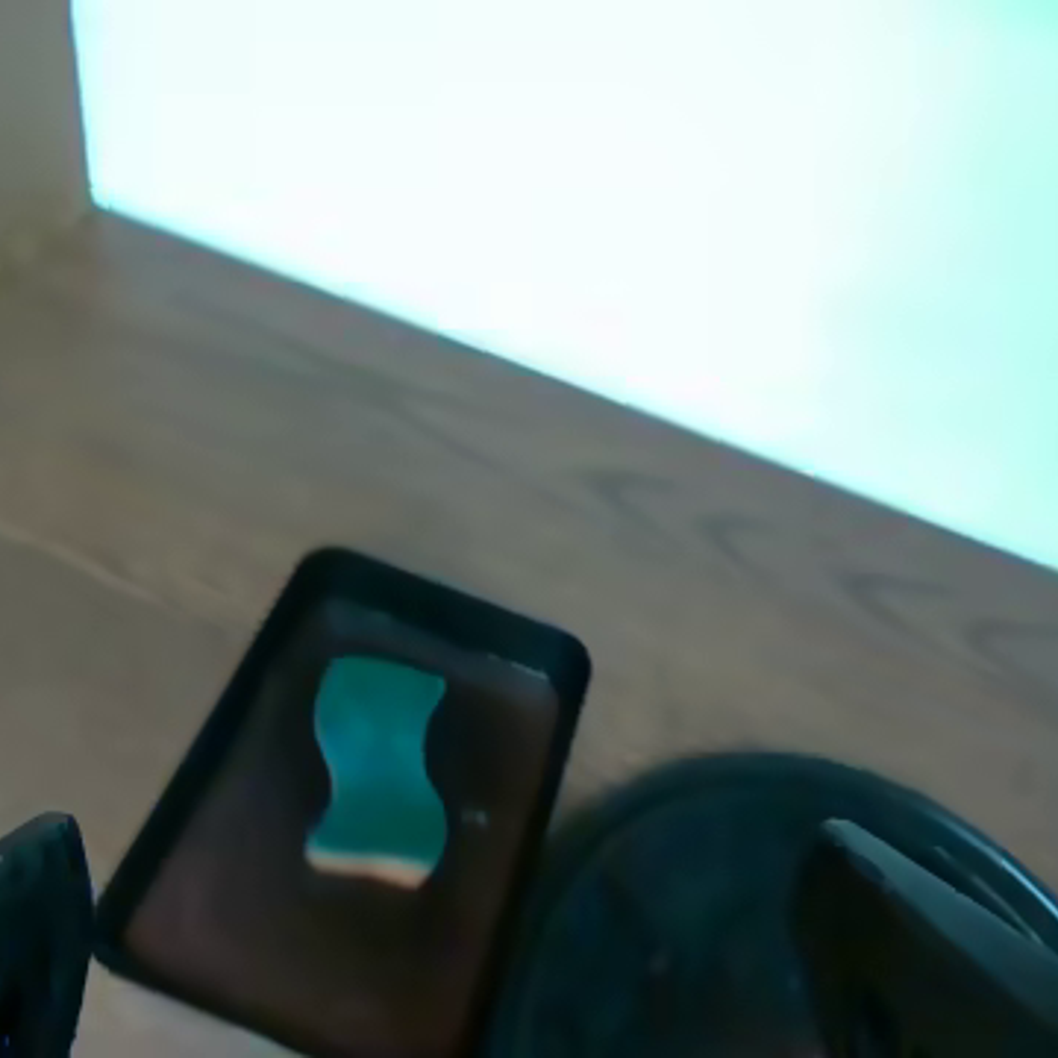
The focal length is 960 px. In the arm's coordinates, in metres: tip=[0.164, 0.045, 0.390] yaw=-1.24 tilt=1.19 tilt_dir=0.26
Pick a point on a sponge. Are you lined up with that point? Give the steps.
Sponge: at (374, 771)
Going straight down, the gripper lands: below the picture
Error right in the picture ≈ 0.030 m
Error up in the picture ≈ 0.202 m
Picture right, in the arm's axes = (cos(yaw), sin(yaw)) = (cos(-1.24), sin(-1.24)) = (0.325, -0.946)
Picture up, in the arm's axes = (-sin(yaw), cos(yaw)) = (0.946, 0.325)
Move = error right × picture right + error up × picture up = 0.030 × (0.325, -0.946) + 0.202 × (0.946, 0.325) = (0.201, 0.037) m
Goal = tip + move = (0.164, 0.045) + (0.201, 0.037) = (0.365, 0.082) m
Length of the move = √(0.201² + 0.037²) = 0.204 m
Lined up (within 0.02 m)? 0.204 ≥ 0.02, so no
